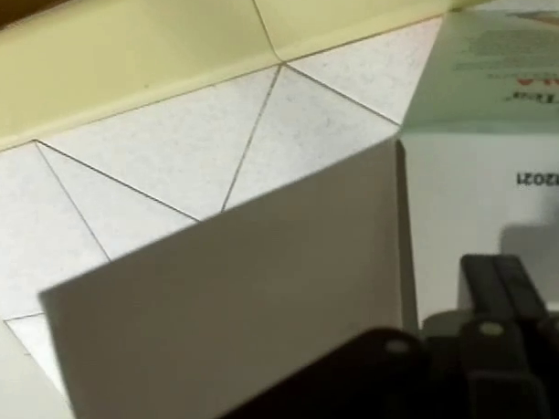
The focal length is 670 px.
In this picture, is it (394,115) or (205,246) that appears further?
(394,115)

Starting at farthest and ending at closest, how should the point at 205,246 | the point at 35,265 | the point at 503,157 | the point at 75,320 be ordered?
the point at 35,265, the point at 503,157, the point at 205,246, the point at 75,320

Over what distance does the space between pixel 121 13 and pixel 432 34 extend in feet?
0.47

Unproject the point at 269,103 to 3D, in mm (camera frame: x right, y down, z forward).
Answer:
(-4, -51, 328)

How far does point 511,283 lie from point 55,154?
299mm

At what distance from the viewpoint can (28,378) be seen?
794mm

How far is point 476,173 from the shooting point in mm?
173

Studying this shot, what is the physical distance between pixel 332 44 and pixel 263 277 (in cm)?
16.8

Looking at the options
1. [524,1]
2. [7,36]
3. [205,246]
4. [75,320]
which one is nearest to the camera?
[75,320]

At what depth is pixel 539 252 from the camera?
18.0 centimetres

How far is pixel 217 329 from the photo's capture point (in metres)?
0.15

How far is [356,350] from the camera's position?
0.12 metres

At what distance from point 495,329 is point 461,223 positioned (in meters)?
0.06

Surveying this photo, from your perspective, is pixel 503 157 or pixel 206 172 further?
pixel 206 172

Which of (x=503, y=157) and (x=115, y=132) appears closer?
(x=503, y=157)

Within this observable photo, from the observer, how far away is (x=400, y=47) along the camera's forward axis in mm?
293

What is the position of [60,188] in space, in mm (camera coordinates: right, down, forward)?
(-121, -11, 397)

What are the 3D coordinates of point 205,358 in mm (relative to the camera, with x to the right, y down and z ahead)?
(-16, 32, 147)

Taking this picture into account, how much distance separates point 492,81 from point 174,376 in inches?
4.91

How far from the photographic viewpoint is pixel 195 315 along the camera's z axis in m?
0.15

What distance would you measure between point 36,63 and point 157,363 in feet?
0.83

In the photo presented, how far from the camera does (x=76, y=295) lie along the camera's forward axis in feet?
0.42

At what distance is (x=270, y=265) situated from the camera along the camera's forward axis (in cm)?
16.1
